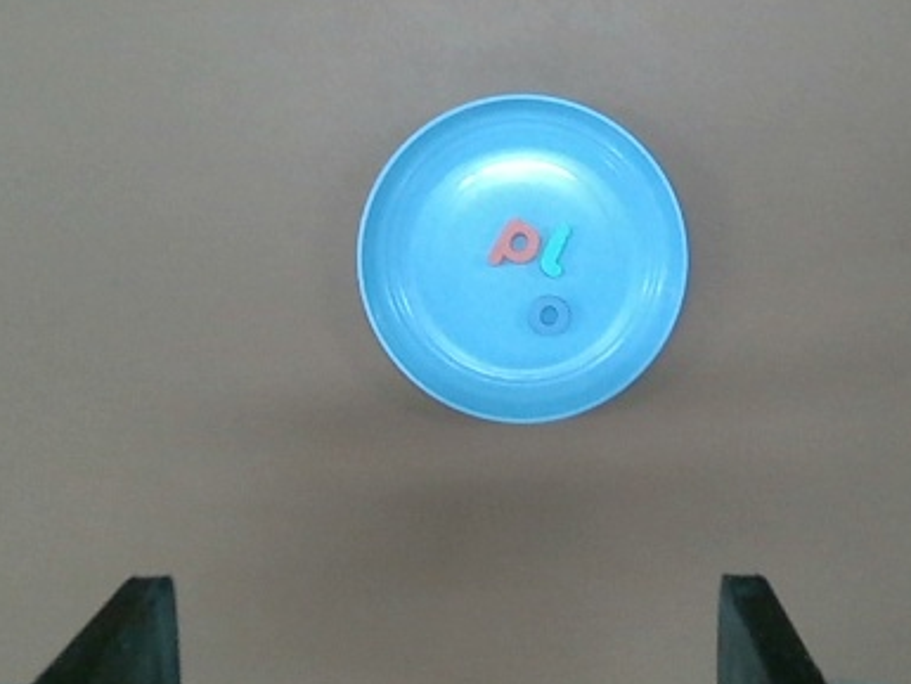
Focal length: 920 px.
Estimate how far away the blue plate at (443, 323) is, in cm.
55.1
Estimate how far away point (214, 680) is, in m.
0.593
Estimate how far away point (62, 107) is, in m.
0.568
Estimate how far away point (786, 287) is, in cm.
57.3
